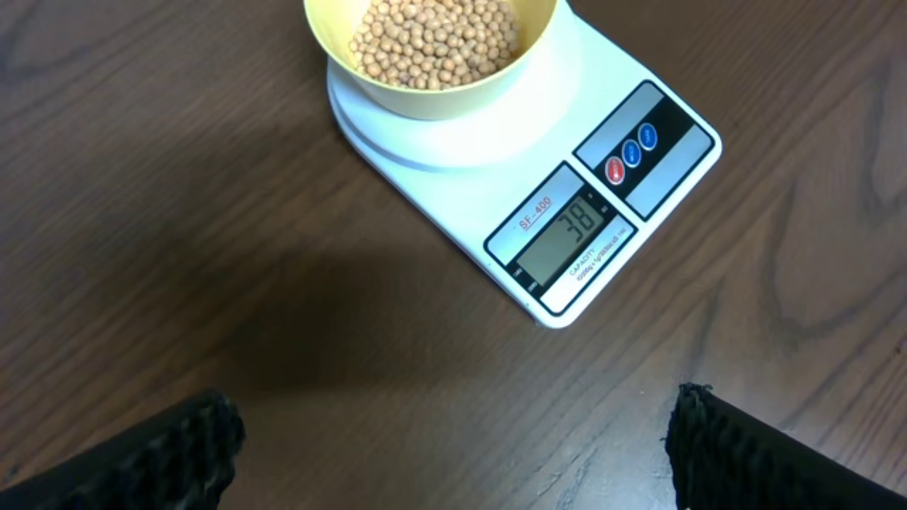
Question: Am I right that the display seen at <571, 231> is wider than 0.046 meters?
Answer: nope

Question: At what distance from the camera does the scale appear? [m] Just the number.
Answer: 0.252

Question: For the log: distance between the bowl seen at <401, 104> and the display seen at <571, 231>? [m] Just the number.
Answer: 0.109

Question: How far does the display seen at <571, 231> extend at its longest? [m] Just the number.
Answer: 0.051

